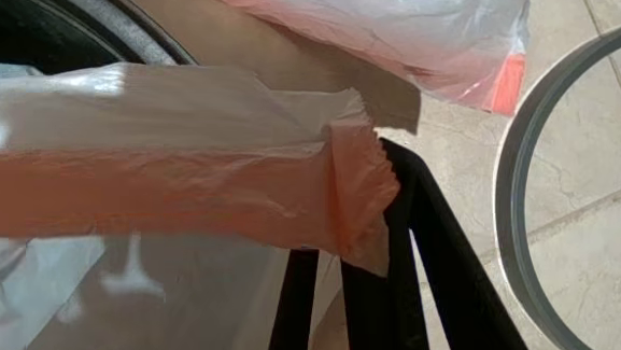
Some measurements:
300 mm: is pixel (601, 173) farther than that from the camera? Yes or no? yes
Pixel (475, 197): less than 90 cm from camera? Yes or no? yes
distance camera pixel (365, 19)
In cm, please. roughly 23 cm
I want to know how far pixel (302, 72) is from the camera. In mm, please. roughly 443 mm
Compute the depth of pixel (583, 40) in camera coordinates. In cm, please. roughly 47 cm
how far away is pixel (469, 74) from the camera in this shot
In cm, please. roughly 27 cm
